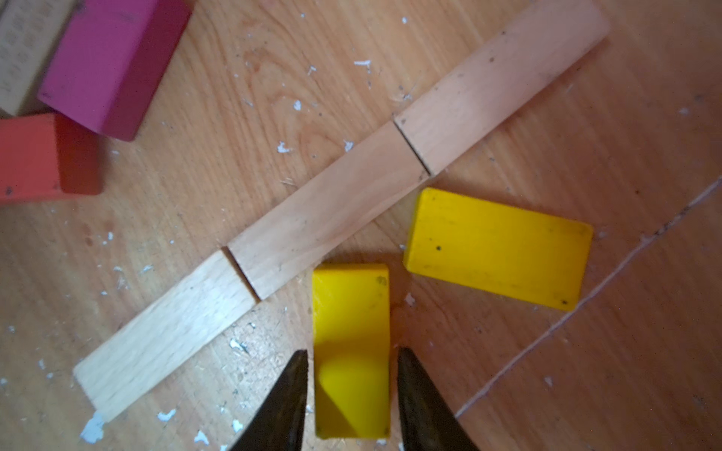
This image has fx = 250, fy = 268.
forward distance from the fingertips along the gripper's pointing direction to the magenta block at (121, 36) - 0.056 meters
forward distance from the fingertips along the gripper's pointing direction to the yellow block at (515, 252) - 0.012 meters
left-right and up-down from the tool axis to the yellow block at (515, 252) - right by 0.056 meters, up by 0.039 meters
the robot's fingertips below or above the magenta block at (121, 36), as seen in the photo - below
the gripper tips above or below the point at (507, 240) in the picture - below
